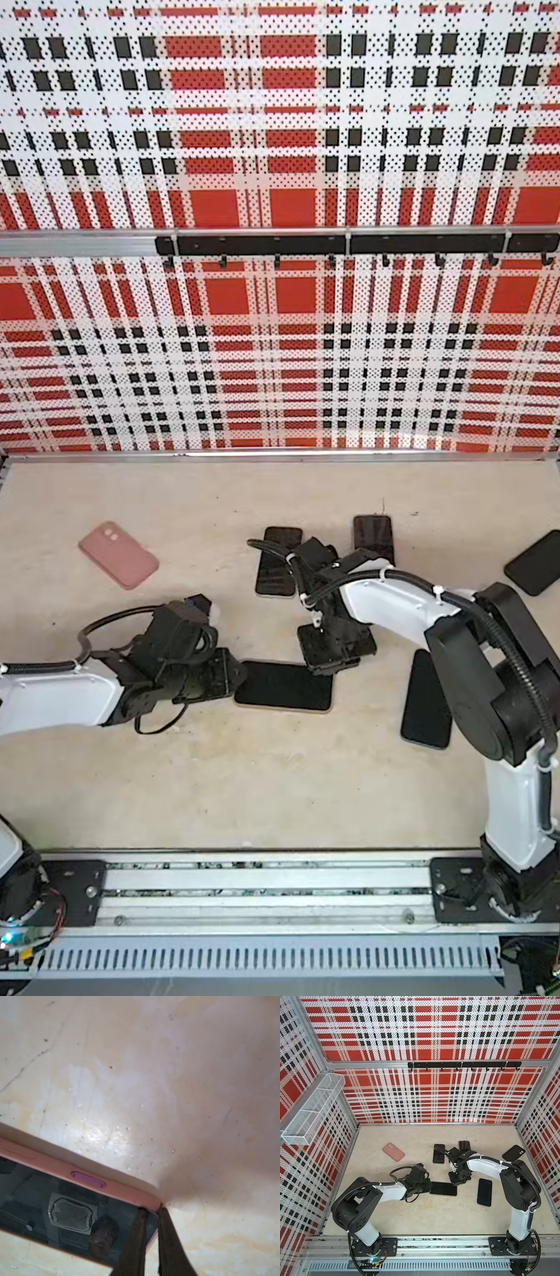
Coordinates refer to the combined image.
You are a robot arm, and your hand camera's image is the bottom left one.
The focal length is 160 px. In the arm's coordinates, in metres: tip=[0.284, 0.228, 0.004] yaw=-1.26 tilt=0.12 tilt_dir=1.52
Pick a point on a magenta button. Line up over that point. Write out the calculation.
Magenta button: at (88, 1179)
Spot straight below the gripper: (152, 1208)
Gap right in the picture: about -0.038 m
Gap up in the picture: about 0.024 m
Picture right, in the arm's axes = (cos(yaw), sin(yaw)) = (cos(-1.26), sin(-1.26)) = (0.306, -0.952)
Picture up, in the arm's axes = (-sin(yaw), cos(yaw)) = (0.952, 0.306)
Move = gap right * picture right + gap up * picture up = -0.038 * (0.306, -0.952) + 0.024 * (0.952, 0.306) = (0.011, 0.044) m
New position = tip + move = (0.284, 0.228) + (0.011, 0.044) = (0.295, 0.272) m
Distance to move = sqrt(0.011^2 + 0.044^2) = 0.045 m
Lined up already (within 0.02 m)? 0.045 >= 0.02, so no
